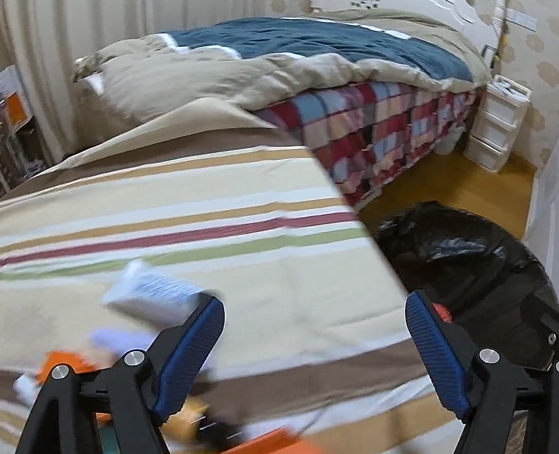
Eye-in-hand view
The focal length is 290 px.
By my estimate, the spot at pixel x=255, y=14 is 1993 mm from the camera.
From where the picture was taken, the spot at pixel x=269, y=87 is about 440 mm away.
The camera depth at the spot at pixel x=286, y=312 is 182 mm.
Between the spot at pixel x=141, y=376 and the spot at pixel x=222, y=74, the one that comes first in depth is the spot at pixel x=141, y=376.
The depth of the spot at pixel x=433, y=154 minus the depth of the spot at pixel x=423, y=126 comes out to 617 mm.
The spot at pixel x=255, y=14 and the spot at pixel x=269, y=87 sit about 2222 mm from each other.
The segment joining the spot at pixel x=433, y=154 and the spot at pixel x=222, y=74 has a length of 1546 mm.
